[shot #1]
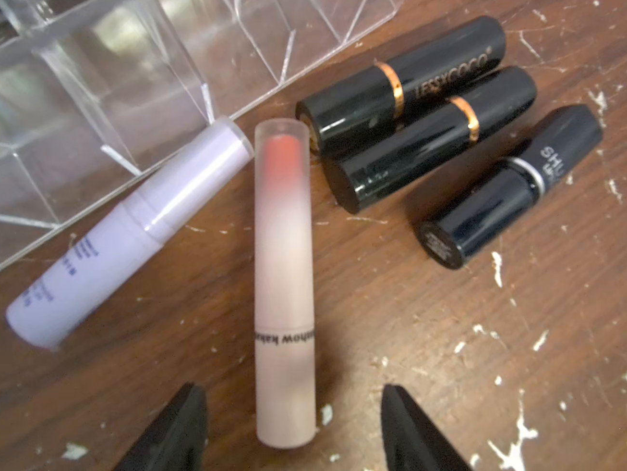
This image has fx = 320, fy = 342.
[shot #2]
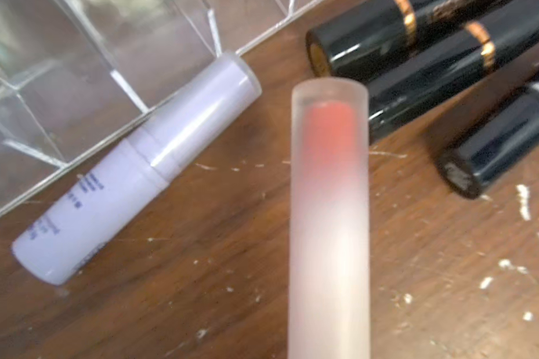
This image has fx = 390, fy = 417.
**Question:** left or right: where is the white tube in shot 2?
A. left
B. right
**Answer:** A

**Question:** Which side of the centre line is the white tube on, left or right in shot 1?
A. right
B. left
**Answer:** B

